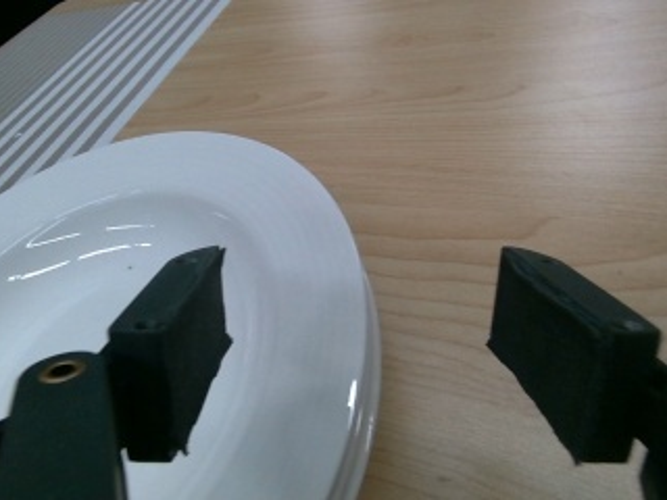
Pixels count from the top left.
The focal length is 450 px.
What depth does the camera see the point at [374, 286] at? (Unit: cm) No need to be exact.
19 centimeters
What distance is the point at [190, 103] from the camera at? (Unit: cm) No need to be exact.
33 centimeters
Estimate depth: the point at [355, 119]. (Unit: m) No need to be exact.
0.26 meters
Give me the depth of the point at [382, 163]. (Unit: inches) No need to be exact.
9 inches
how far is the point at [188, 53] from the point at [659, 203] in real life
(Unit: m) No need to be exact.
0.36 meters
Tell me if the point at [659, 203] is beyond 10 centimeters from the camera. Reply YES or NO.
YES
